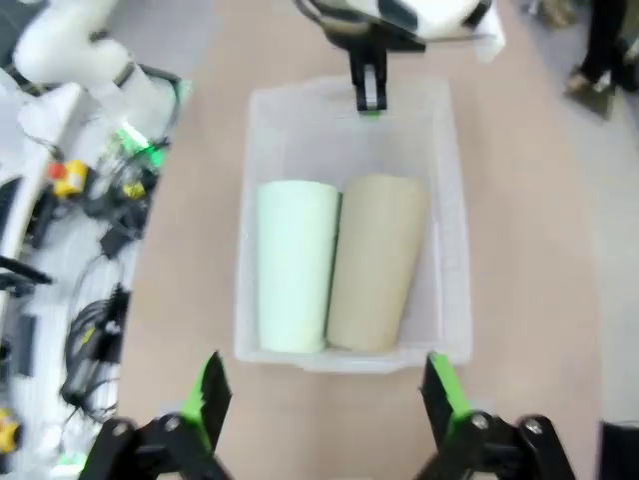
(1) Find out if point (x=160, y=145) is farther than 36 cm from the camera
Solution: yes
